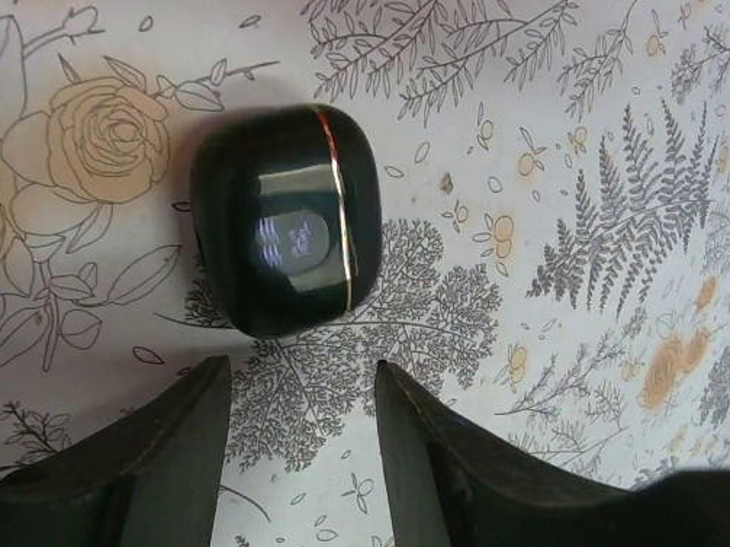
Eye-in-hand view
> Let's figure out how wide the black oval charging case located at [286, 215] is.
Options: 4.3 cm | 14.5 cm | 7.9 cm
4.3 cm
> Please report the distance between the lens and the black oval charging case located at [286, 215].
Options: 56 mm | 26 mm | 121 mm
121 mm
